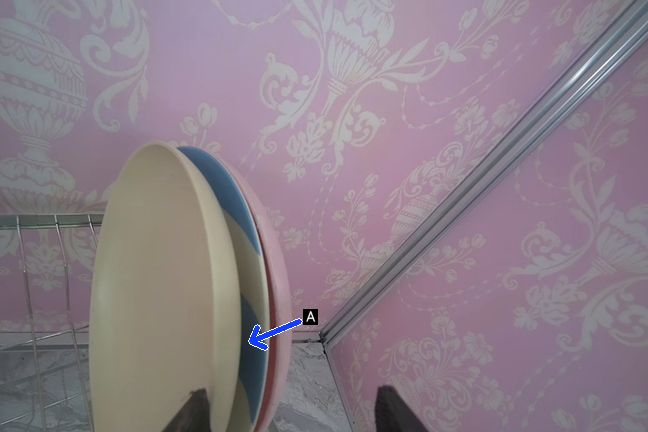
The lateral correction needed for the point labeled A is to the left.
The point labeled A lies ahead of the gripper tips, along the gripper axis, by 0.035 metres.
